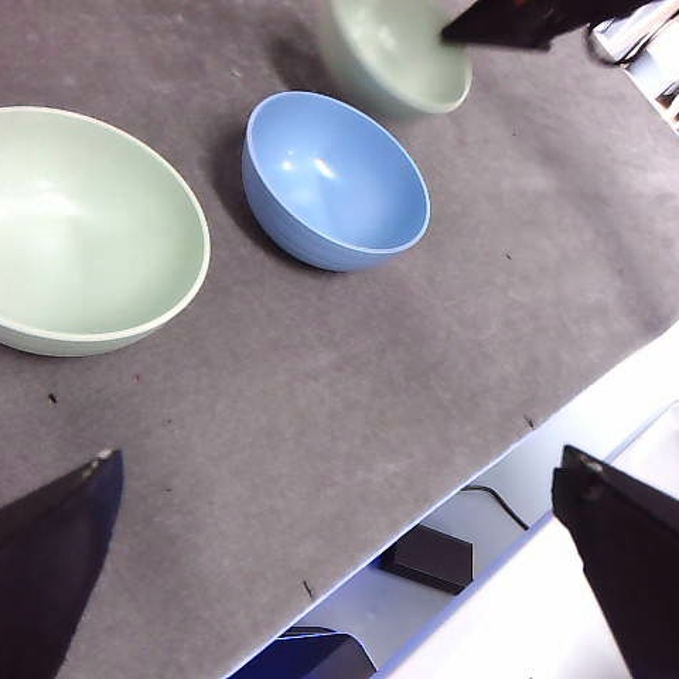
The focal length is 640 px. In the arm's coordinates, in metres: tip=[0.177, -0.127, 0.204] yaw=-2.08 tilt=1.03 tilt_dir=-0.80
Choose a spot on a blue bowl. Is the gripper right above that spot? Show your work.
Blue bowl: at (335, 191)
Going straight down, the gripper lands at: (138, 642)
Gap right in the image ~ 0.091 m
Gap up in the image ~ 0.323 m
Image right, in the arm's axes = (cos(yaw), sin(yaw)) = (cos(-2.08), sin(-2.08)) = (-0.487, -0.873)
Image up, in the arm's axes = (-sin(yaw), cos(yaw)) = (0.873, -0.487)
Move = gap right * image right + gap up * image up = 0.091 * (-0.487, -0.873) + 0.323 * (0.873, -0.487) = (0.238, -0.237) m
Goal = tip + move = (0.177, -0.127) + (0.238, -0.237) = (0.415, -0.364) m
Length of the move = sqrt(0.238**2 + (-0.237)**2) = 0.336 m
Lined up (within 0.02 m)? 0.336 >= 0.02, so no
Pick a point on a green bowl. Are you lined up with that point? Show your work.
Green bowl: at (53, 229)
Going straight down, the gripper lands at: (138, 642)
Gap right in the image ~ -0.085 m
Gap up in the image ~ 0.199 m
Image right, in the arm's axes = (cos(yaw), sin(yaw)) = (cos(-2.08), sin(-2.08)) = (-0.487, -0.873)
Image up, in the arm's axes = (-sin(yaw), cos(yaw)) = (0.873, -0.487)
Move = gap right * image right + gap up * image up = -0.085 * (-0.487, -0.873) + 0.199 * (0.873, -0.487) = (0.215, -0.023) m
Goal = tip + move = (0.177, -0.127) + (0.215, -0.023) = (0.392, -0.150) m
Length of the move = sqrt(0.215**2 + (-0.023)**2) = 0.216 m
Lined up (within 0.02 m)? 0.216 >= 0.02, so no
